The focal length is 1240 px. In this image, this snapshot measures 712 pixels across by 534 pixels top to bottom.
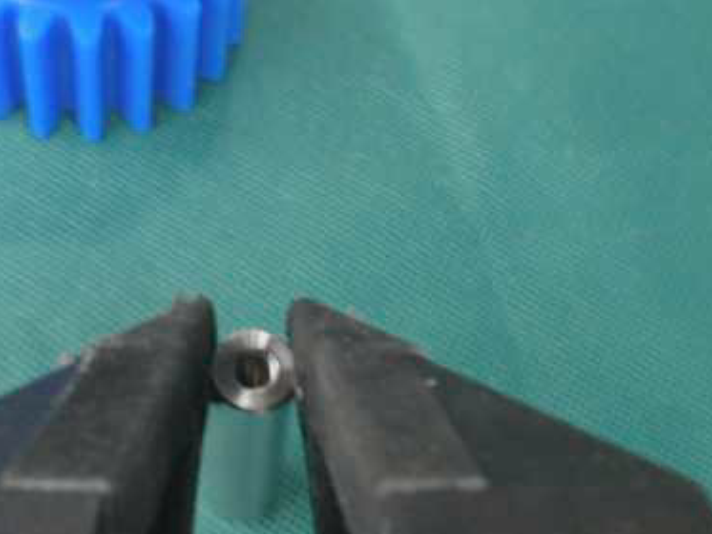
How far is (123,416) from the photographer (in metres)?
0.105

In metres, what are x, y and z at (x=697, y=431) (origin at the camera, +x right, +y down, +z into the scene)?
(0.059, 0.028, 0.219)

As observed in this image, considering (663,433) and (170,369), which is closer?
(170,369)

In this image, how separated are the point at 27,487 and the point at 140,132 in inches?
5.90

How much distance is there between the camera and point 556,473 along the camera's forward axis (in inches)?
3.59

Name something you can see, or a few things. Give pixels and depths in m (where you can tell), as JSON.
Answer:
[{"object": "green bench", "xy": [569, 82], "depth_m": 0.251}, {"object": "shaft", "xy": [249, 433]}]

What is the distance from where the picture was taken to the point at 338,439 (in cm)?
11.0

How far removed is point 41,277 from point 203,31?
0.174ft

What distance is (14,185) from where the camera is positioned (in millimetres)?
221

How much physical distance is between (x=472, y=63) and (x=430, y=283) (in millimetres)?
51

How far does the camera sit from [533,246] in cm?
23.2

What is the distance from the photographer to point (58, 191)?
0.728ft

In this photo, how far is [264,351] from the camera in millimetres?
141

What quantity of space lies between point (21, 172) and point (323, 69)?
0.204 ft

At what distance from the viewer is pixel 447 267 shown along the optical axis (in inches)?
8.93

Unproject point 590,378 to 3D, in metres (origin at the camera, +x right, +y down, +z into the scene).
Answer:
(0.041, 0.020, 0.220)

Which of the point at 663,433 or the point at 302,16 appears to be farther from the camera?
the point at 302,16

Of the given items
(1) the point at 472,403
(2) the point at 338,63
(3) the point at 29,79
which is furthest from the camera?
(2) the point at 338,63
